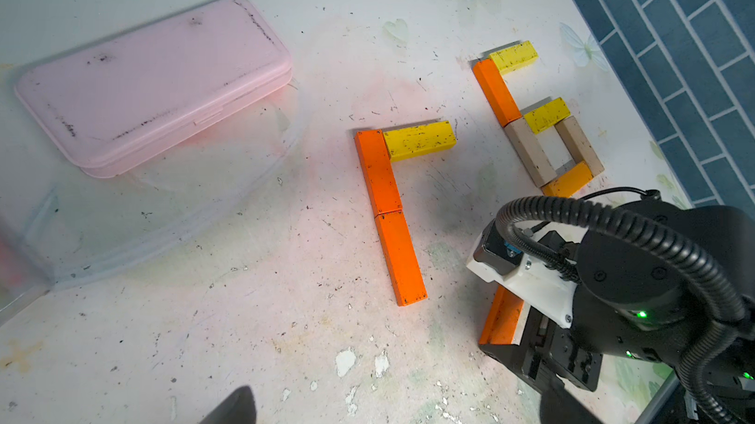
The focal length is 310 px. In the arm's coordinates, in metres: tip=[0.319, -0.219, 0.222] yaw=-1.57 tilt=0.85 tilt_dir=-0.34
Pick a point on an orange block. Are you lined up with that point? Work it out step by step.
Orange block: at (393, 230)
Spot straight below the gripper: (314, 345)
Gap right in the image ≈ 0.069 m
Gap up in the image ≈ 0.102 m
Image right, in the arm's axes = (cos(yaw), sin(yaw)) = (cos(-1.57), sin(-1.57)) = (0.001, -1.000)
Image up, in the arm's axes = (-sin(yaw), cos(yaw)) = (1.000, 0.001)
Move = gap right × image right + gap up × image up = 0.069 × (0.001, -1.000) + 0.102 × (1.000, 0.001) = (0.102, -0.069) m
Goal = tip + move = (0.319, -0.219) + (0.102, -0.069) = (0.421, -0.288) m
Length of the move = √(0.102² + (-0.069)²) = 0.123 m
Lined up (within 0.02 m)? 0.123 ≥ 0.02, so no
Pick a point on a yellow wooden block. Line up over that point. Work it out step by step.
Yellow wooden block: at (542, 118)
Spot straight below the gripper: (314, 345)
Gap right in the image ≈ 0.290 m
Gap up in the image ≈ 0.275 m
Image right, in the arm's axes = (cos(yaw), sin(yaw)) = (cos(-1.57), sin(-1.57)) = (0.001, -1.000)
Image up, in the arm's axes = (-sin(yaw), cos(yaw)) = (1.000, 0.001)
Move = gap right × image right + gap up × image up = 0.290 × (0.001, -1.000) + 0.275 × (1.000, 0.001) = (0.275, -0.290) m
Goal = tip + move = (0.319, -0.219) + (0.275, -0.290) = (0.594, -0.509) m
Length of the move = √(0.275² + (-0.290)²) = 0.400 m
Already lined up (within 0.02 m)? 0.400 ≥ 0.02, so no
